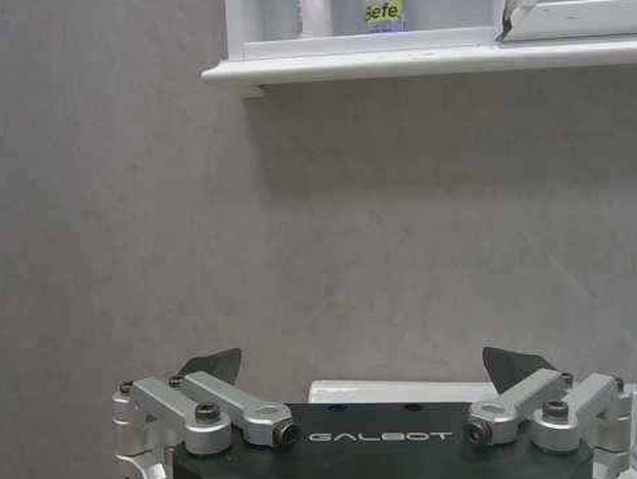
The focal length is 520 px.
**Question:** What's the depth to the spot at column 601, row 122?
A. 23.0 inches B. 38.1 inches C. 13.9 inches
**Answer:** A

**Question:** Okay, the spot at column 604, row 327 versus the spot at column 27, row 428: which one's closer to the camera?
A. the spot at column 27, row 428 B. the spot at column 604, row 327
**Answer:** B

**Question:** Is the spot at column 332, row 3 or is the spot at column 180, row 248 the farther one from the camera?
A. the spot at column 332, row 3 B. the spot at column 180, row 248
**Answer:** B

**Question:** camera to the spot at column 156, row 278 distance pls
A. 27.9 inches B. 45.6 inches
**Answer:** A

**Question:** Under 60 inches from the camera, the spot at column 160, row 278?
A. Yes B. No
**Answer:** A

